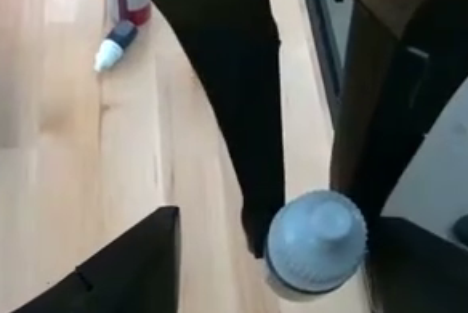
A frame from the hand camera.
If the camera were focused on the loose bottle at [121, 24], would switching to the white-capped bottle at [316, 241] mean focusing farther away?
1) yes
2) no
2
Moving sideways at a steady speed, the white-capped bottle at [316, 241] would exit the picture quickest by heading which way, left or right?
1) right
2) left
1
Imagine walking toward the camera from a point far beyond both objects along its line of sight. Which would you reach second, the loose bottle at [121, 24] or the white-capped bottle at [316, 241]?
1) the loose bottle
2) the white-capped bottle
2
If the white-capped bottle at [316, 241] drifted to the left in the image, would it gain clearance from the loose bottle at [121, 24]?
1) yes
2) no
2
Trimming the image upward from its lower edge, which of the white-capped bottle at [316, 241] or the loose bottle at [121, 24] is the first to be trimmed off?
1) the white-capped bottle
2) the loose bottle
1
